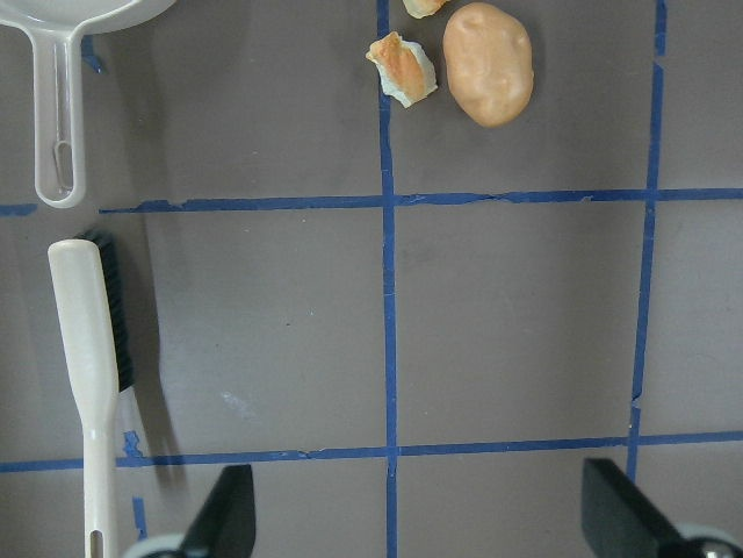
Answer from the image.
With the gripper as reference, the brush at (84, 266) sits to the left.
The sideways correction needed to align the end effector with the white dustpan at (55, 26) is 10.0 inches left.
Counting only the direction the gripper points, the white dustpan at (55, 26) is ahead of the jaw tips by 10.6 inches.
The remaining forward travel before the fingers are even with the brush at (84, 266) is 10.5 inches.
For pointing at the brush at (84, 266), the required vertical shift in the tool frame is up.
